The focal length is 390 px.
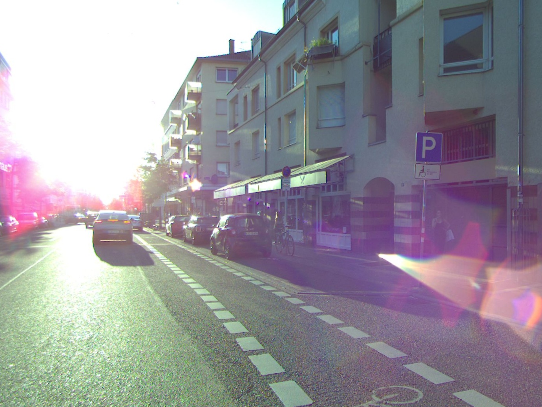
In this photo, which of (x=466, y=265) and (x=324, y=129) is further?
(x=324, y=129)

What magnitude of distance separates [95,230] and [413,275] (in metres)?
14.8

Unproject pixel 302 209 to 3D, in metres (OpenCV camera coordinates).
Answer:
(1.48, 0.28, 18.18)

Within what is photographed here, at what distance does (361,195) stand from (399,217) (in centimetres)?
216

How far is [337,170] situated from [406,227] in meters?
4.39

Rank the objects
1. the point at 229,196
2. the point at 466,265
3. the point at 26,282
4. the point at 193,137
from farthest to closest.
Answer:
the point at 193,137 > the point at 229,196 > the point at 466,265 > the point at 26,282

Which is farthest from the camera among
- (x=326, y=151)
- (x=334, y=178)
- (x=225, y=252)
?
(x=326, y=151)

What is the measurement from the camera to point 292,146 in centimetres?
1954

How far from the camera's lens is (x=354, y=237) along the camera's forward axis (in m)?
14.4

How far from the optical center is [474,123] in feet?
36.5

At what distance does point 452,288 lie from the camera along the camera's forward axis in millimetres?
7504

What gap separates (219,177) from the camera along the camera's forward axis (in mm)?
39421

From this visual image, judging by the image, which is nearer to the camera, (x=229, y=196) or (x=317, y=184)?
(x=317, y=184)

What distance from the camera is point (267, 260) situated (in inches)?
481

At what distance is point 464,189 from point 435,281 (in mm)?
4655

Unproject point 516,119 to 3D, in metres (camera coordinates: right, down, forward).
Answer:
(5.55, -1.83, 8.53)

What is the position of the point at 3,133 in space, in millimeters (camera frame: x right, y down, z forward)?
(-23606, -5952, 35471)

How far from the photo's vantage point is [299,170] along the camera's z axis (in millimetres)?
16022

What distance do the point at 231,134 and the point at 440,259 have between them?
20873mm

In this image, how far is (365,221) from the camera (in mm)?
14142

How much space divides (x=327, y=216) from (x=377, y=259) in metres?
8.16

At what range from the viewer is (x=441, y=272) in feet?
30.7

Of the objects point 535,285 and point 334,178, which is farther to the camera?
point 334,178
